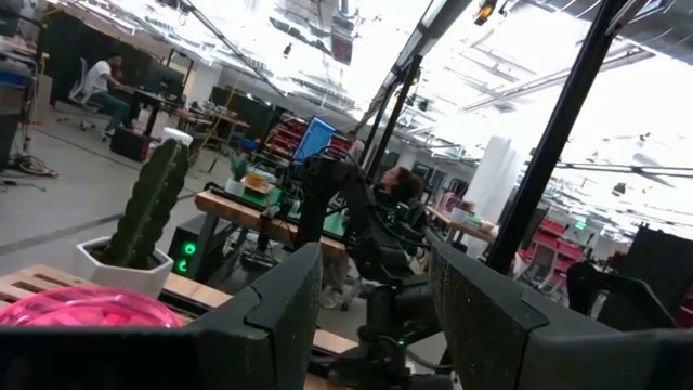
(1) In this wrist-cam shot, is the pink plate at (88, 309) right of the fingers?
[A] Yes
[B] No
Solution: B
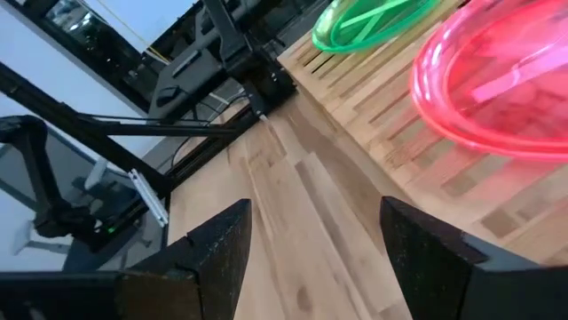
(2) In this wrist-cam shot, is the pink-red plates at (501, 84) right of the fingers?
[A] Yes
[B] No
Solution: A
